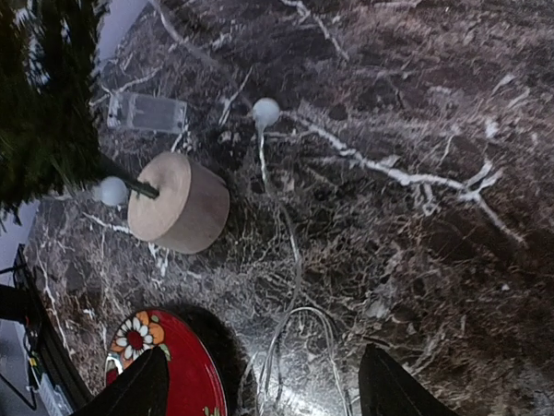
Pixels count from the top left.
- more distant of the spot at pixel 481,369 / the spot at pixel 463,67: spot at pixel 463,67
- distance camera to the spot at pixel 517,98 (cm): 16.3
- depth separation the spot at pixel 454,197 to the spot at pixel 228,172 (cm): 10.1
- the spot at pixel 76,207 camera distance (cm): 42.5
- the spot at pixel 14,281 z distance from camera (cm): 47.5
